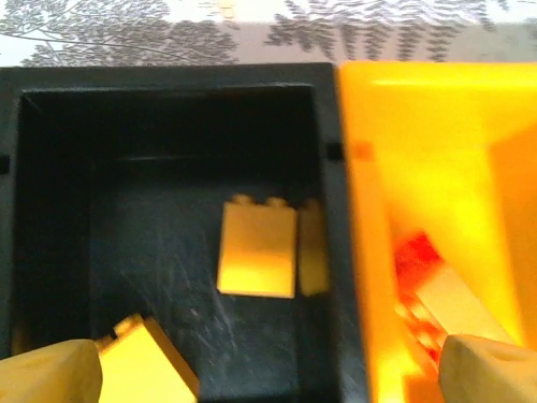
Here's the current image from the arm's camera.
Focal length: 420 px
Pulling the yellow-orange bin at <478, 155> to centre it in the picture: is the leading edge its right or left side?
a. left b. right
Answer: a
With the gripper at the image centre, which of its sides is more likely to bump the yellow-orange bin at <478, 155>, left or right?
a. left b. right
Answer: b
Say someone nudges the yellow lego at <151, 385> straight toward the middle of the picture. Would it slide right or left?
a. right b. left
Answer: a
